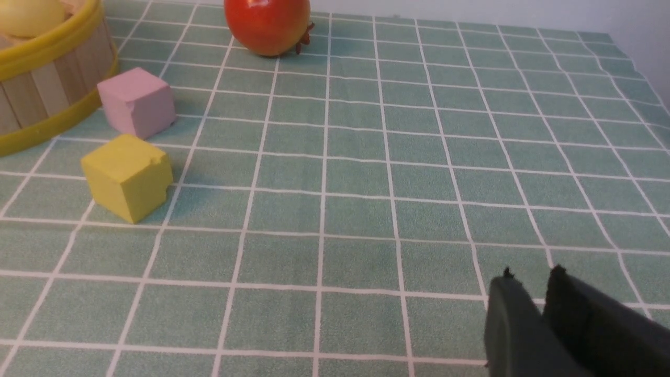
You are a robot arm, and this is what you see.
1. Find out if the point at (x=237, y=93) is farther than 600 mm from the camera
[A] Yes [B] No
B
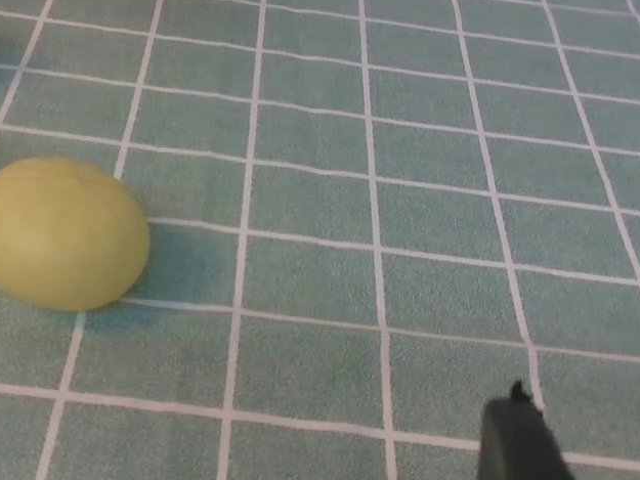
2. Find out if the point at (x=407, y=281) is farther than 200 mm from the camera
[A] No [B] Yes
B
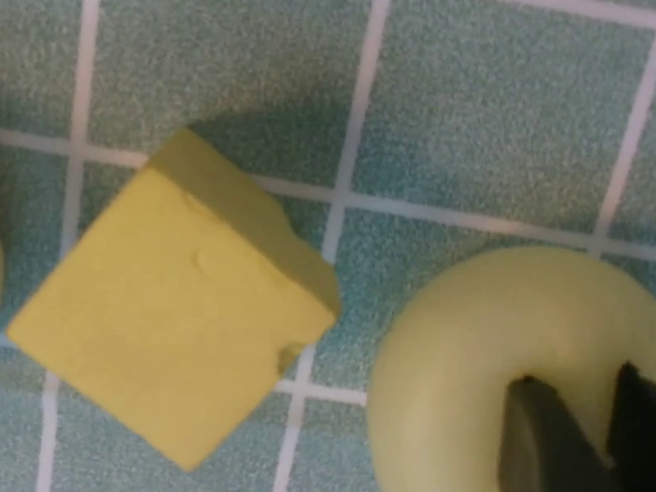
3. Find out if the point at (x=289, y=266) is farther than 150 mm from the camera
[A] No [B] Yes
A
